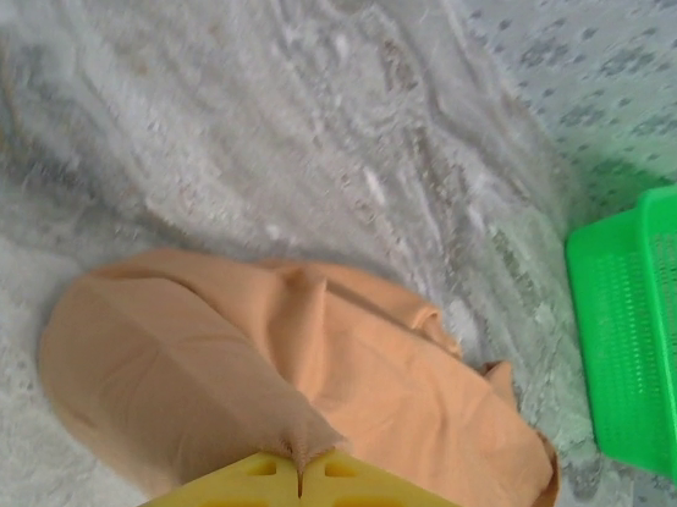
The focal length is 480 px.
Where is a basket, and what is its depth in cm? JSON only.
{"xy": [621, 255], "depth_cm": 54.6}
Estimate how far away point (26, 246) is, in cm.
21.7
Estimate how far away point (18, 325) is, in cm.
21.2
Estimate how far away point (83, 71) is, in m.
0.240
